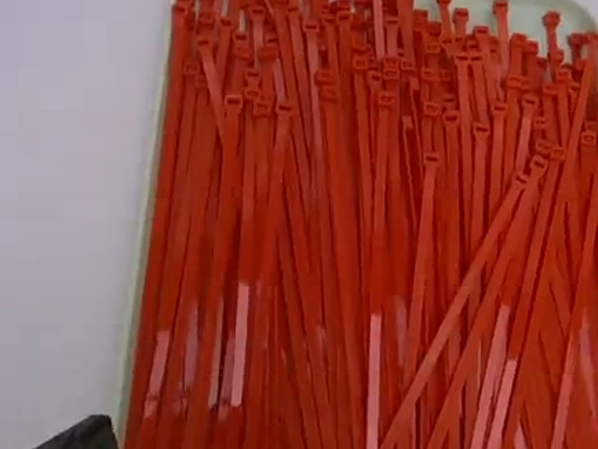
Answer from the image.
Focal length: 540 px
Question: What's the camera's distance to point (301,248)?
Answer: 27.4 cm

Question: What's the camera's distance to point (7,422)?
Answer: 25.2 cm

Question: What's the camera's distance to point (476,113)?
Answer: 30.0 cm

